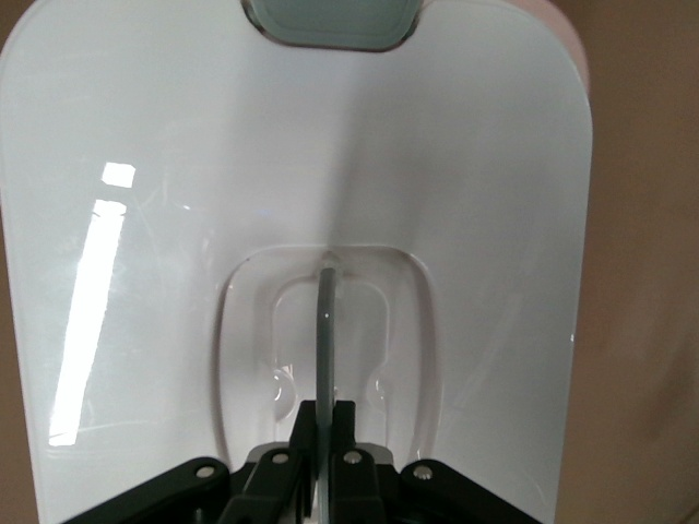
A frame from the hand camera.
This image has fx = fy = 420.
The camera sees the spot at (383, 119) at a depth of 17.0 centimetres.
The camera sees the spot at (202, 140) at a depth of 16.3 centimetres.
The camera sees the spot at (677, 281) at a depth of 44.6 centimetres.
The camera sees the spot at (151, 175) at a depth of 16.3 centimetres.
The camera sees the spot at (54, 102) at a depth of 14.5 centimetres.
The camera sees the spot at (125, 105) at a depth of 15.3 centimetres.
